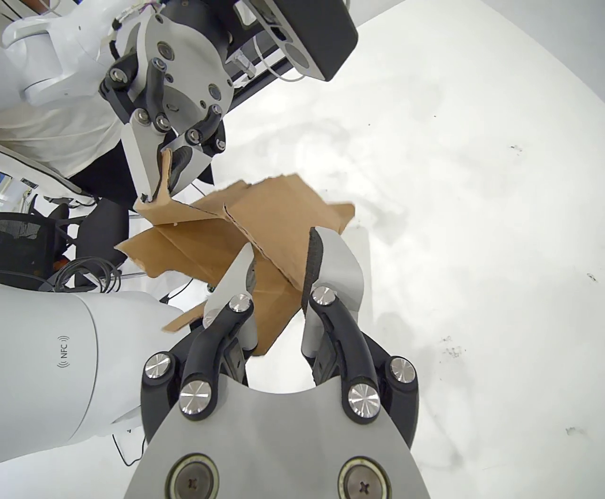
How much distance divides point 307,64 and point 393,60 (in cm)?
38.0

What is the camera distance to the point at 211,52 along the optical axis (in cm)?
16.3

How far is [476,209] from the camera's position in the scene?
275mm

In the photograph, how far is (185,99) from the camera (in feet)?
0.491

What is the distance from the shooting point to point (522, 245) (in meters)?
0.245

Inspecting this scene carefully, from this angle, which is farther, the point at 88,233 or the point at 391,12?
the point at 88,233

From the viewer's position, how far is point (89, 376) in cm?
28.1

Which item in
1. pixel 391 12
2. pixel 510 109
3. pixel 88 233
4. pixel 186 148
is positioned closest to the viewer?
pixel 186 148

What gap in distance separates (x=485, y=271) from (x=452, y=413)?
0.539ft

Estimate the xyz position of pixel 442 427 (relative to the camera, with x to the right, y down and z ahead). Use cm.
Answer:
(17.5, 20.0, 23.8)

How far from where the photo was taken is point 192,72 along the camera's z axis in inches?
5.99

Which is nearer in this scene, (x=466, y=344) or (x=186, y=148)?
(x=186, y=148)

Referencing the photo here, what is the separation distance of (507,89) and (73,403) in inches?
27.70

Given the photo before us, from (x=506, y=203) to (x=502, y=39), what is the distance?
28.1cm

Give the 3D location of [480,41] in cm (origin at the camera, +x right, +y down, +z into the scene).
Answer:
(31.2, -32.8, 31.7)

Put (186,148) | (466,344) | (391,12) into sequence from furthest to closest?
1. (391,12)
2. (466,344)
3. (186,148)

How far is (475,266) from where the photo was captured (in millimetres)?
262

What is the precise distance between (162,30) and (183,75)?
1.16 inches

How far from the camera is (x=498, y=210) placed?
0.865 feet

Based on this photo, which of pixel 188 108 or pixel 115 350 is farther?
pixel 115 350

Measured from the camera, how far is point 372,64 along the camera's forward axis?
398mm

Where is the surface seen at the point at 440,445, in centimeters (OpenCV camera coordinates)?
(17.2, 21.9, 23.5)

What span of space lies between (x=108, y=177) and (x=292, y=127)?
1.956 ft
